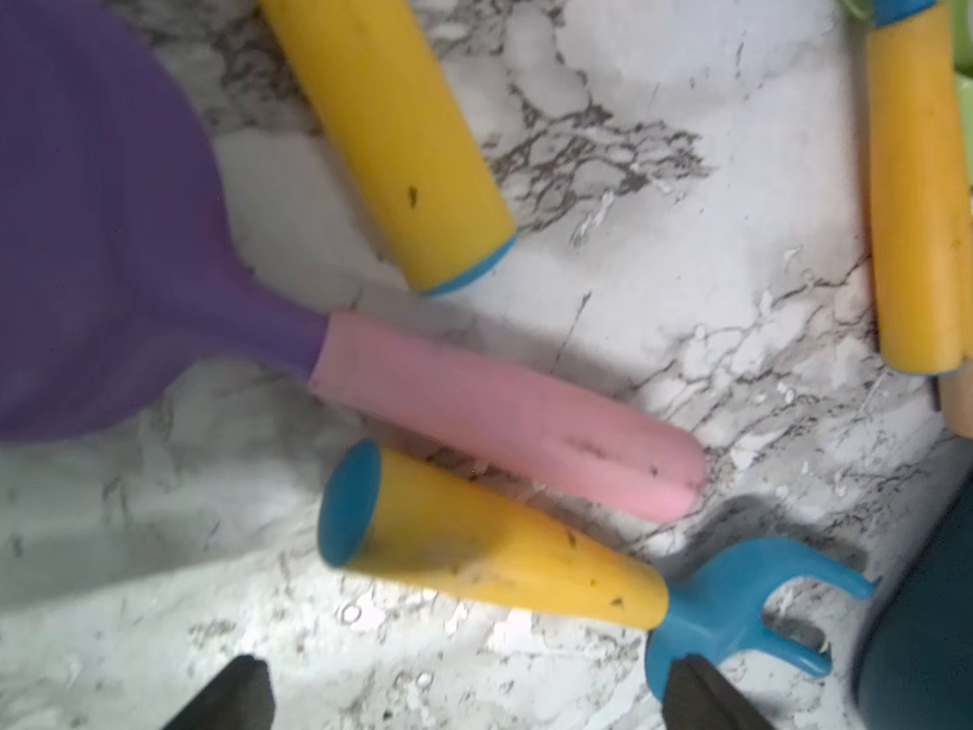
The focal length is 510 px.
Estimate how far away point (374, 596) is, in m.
0.128
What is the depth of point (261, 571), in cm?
11.6
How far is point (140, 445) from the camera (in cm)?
10.2
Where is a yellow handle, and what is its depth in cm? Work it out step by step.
Location: (926, 288)
Opposite edges: (903, 19), (934, 374)
Size in the image = sqrt((934 - 903)**2 + (374 - 19)**2) = 356 px
Physical size ~ 9.7 cm
Distance from the camera = focal length * physical size / size in the image = 510 * 9.7 / 356 = 13.9 cm
